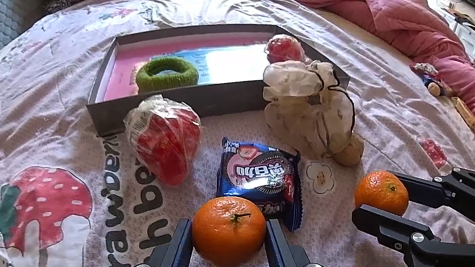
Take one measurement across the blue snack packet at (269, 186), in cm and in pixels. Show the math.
Real size ≈ 5.9 cm
Edge pixels: (217, 176), (300, 192)
Size in the image = √((300 - 217)² + (192 - 176)²) = 85 px
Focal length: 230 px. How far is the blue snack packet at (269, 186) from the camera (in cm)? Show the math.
Depth = focal length · real size / size in the image = 230 · 5.9 / 85 = 16.0 cm
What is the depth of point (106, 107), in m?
0.190
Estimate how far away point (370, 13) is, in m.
0.595
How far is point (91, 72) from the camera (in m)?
0.290
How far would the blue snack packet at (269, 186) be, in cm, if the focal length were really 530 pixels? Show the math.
Depth = focal length · real size / size in the image = 530 · 5.9 / 85 = 36.8 cm
